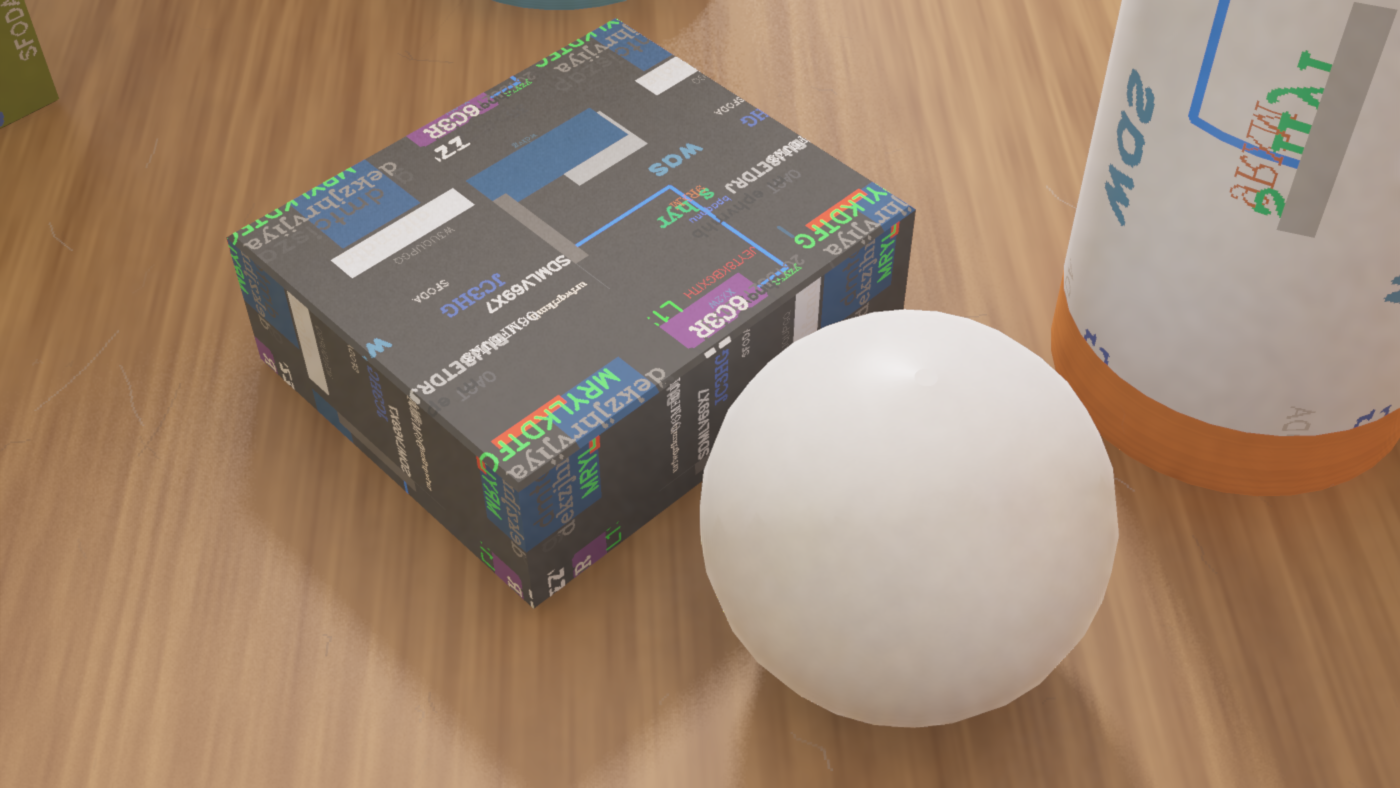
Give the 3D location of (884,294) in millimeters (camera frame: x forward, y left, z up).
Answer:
(283, -31, 17)

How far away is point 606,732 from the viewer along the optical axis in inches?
9.59

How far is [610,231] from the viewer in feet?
0.886

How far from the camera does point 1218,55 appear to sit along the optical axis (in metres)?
0.221

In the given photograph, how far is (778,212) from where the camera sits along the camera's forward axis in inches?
10.74

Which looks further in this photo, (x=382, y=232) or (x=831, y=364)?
(x=382, y=232)

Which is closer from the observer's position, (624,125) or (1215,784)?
(1215,784)

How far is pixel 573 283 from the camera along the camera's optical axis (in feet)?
0.860

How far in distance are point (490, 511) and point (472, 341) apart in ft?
0.085

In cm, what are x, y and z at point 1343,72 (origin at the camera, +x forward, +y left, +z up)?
(21.2, -8.0, 4.0)

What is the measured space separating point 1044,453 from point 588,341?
7.5 centimetres

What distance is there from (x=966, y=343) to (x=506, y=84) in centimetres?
11.3

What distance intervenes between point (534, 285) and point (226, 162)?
0.097 m

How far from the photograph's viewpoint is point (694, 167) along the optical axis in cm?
28.0

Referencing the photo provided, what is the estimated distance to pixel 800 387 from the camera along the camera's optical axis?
21.8cm

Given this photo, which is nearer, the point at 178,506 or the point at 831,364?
the point at 831,364

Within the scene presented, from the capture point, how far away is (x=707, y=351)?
0.829 feet

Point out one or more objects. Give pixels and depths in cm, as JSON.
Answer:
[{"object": "ball", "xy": [909, 518], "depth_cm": 20.5}]
